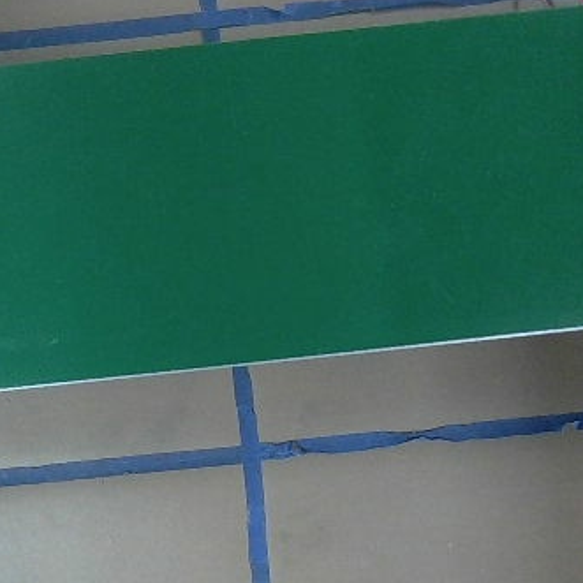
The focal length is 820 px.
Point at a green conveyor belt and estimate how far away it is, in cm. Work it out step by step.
Location: (479, 177)
Endpoints: (162, 52), (196, 367)
Size in pixels = sqrt((196 - 162)^2 + (367 - 52)^2) = 317 px
True size: about 14.8 cm
Depth = focal length * true size / size in pixels = 820 * 14.8 / 317 = 38.3 cm
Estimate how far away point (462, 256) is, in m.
0.380
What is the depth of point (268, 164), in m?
0.382
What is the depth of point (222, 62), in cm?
38.2
